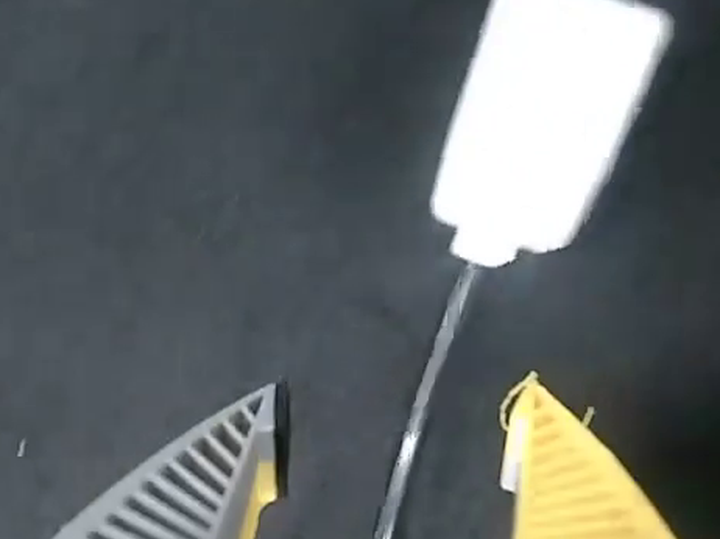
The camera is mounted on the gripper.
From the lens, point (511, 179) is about 15.3cm away.
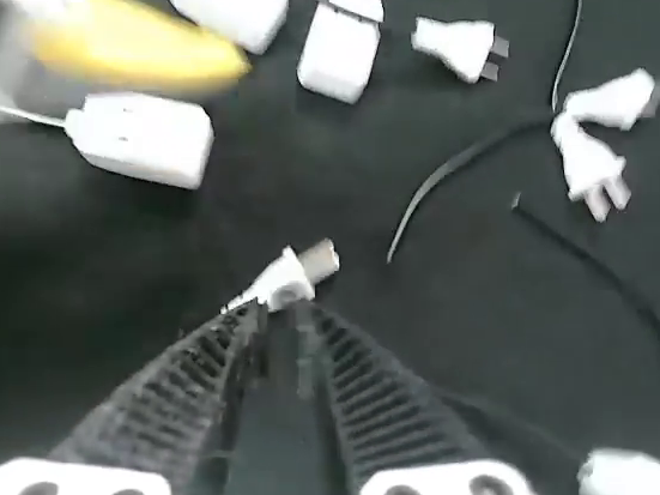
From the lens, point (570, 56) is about 27.4cm away.
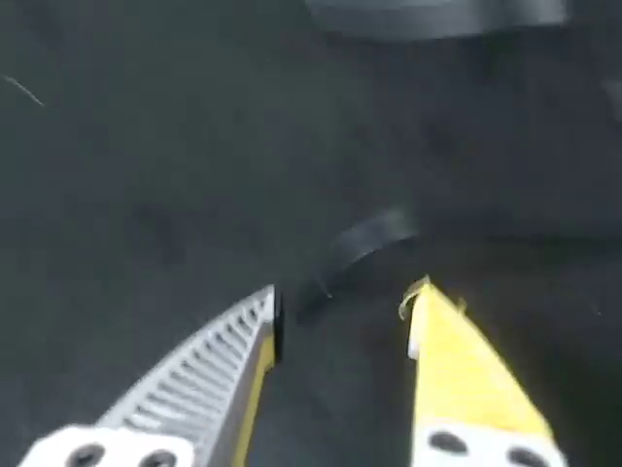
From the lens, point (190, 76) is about 22.9cm away.
